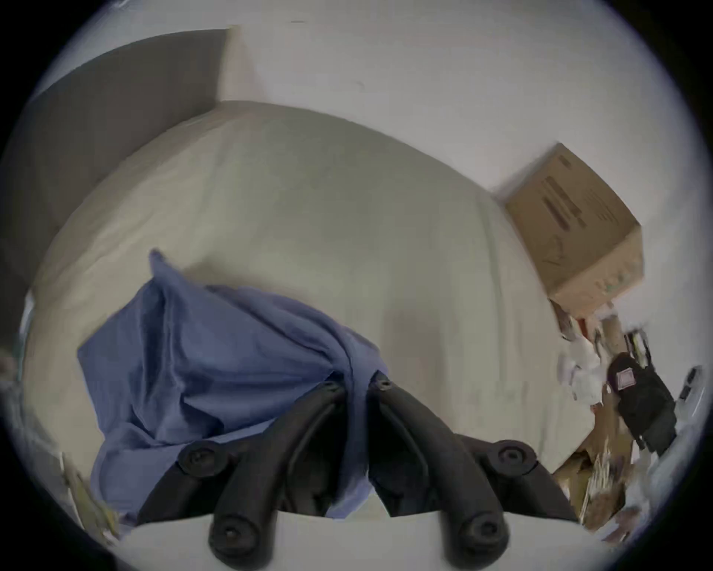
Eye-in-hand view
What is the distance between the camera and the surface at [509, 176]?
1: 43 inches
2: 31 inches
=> 2: 31 inches
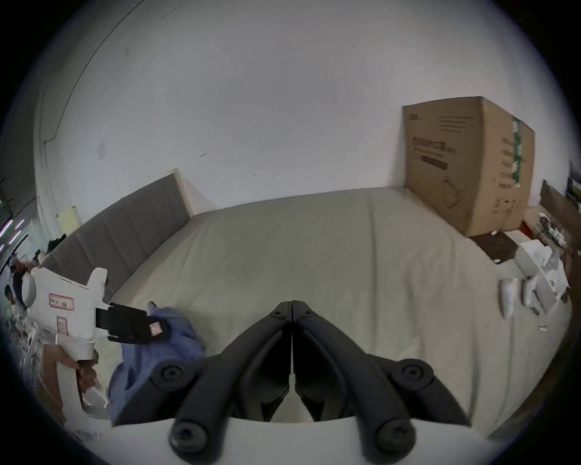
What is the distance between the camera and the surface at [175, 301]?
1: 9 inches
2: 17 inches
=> 2: 17 inches
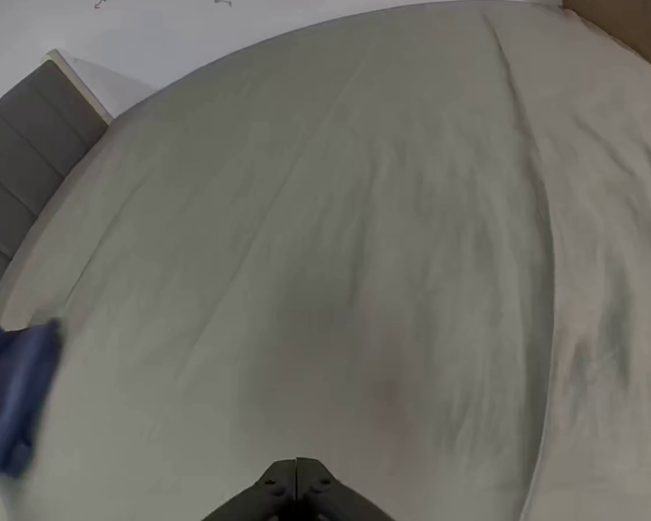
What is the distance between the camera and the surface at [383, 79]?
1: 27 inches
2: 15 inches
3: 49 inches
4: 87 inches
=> 2: 15 inches
